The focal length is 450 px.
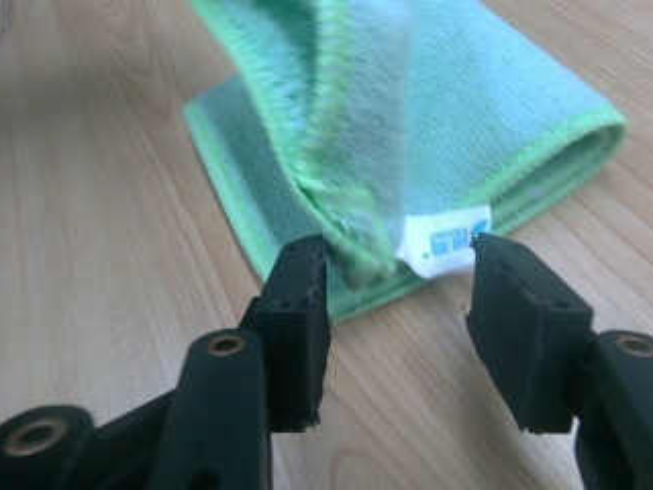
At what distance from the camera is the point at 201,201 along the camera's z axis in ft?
0.60

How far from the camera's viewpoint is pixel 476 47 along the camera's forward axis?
14.2cm

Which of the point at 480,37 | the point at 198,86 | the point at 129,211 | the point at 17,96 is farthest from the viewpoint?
the point at 17,96

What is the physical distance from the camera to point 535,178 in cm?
13.0

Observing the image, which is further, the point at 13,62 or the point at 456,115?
the point at 13,62

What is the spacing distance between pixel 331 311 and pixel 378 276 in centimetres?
3.4

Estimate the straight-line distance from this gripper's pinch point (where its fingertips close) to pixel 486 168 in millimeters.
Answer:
41

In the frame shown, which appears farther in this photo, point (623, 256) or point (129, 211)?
point (129, 211)

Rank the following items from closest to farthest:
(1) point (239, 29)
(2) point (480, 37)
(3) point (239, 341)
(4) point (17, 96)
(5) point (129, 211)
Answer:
(3) point (239, 341) < (1) point (239, 29) < (2) point (480, 37) < (5) point (129, 211) < (4) point (17, 96)

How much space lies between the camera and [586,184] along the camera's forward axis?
0.448ft

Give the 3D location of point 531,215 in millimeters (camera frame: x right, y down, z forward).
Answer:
(64, -9, 134)

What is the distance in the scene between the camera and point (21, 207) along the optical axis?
218mm

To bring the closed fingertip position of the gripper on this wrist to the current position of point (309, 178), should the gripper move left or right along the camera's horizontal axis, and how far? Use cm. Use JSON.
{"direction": "left", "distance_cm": 2.2}

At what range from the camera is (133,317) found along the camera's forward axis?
0.545 feet

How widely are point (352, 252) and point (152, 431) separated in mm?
49

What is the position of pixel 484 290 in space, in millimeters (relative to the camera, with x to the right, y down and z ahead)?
(32, 9, 88)

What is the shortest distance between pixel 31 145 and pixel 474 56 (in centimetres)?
22.3

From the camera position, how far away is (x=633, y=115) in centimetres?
14.3

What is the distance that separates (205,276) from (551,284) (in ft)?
0.41

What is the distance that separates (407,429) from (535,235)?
7.0 cm

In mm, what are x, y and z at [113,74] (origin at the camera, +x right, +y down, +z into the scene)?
(-117, -94, 253)

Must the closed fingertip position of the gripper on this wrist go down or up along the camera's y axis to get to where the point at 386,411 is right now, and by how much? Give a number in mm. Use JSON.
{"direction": "down", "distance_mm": 40}

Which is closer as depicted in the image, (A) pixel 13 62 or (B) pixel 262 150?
(B) pixel 262 150

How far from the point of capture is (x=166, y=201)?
7.50 inches

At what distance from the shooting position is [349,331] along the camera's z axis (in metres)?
0.14

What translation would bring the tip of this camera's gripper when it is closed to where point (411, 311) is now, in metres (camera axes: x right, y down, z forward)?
(0.008, 0.014, 0.023)

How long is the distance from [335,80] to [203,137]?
9.9 cm
